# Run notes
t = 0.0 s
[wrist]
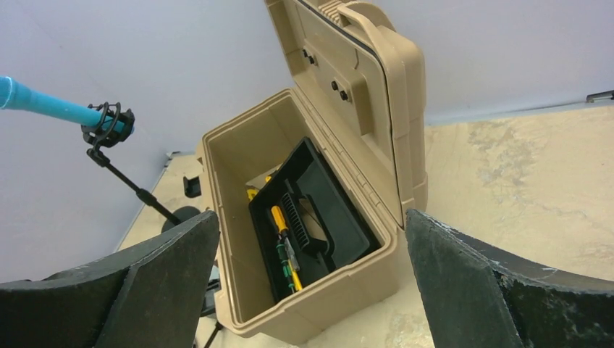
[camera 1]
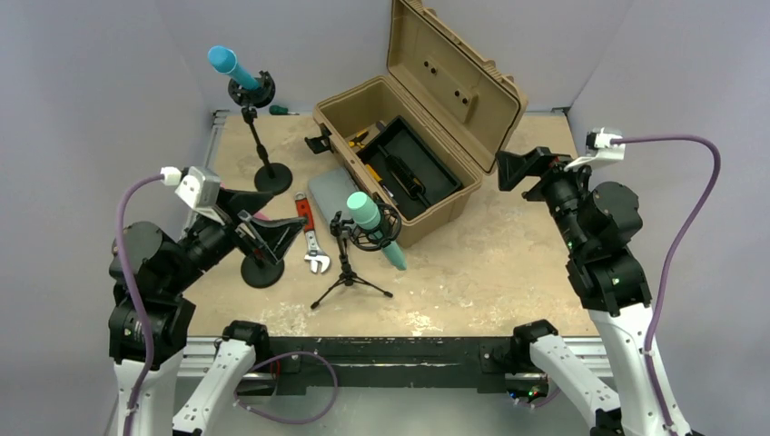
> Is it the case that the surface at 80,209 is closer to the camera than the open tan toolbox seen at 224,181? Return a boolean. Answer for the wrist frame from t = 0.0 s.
False
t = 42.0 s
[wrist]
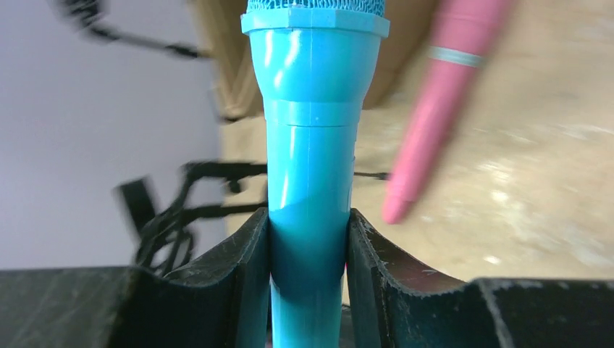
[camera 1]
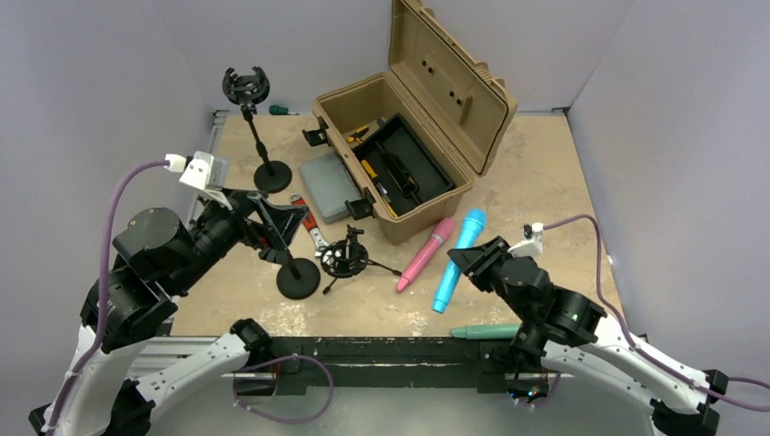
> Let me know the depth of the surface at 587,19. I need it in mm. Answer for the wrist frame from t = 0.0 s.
485
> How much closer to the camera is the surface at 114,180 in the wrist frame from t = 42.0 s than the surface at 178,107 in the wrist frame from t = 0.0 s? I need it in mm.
136
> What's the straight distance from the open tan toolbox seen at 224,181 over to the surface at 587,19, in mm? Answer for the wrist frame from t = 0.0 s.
672
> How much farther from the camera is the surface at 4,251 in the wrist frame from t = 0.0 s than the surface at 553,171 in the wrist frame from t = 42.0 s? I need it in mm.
445
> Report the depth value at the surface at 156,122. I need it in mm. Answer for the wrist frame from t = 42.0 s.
795
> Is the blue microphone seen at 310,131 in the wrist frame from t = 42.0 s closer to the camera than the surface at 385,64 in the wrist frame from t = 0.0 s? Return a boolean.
True
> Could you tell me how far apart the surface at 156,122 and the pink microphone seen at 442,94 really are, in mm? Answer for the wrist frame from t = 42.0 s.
738
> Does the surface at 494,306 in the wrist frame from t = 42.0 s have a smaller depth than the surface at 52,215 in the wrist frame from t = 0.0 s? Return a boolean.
True
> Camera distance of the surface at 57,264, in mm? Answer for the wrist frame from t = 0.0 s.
753
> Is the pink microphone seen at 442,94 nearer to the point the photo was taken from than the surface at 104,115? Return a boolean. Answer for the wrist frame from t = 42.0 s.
True
